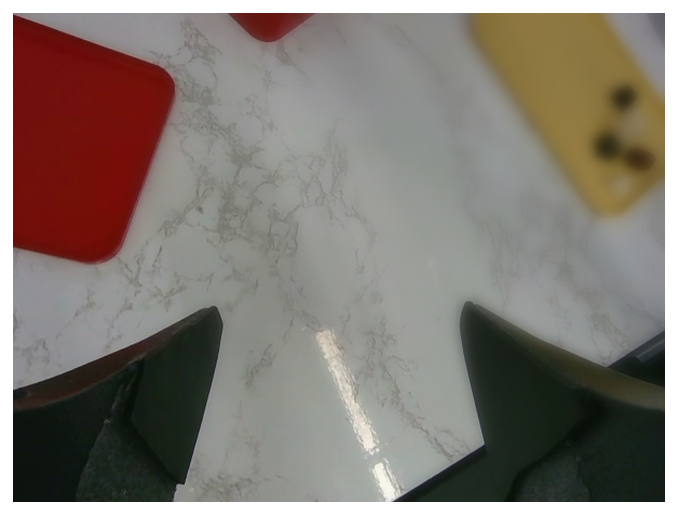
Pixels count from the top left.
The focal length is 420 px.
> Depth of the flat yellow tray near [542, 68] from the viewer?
0.537 meters
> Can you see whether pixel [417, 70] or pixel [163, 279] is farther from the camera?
pixel [417, 70]
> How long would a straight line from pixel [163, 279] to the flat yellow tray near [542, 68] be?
0.517 meters
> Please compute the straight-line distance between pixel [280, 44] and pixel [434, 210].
0.231 meters
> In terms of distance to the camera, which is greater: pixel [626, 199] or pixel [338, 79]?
pixel [626, 199]
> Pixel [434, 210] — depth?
0.440 meters
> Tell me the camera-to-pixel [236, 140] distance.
0.393 meters
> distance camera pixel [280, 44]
0.431 meters
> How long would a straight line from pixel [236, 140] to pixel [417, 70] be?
0.225 meters
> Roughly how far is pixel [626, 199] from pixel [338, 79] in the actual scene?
0.387 meters
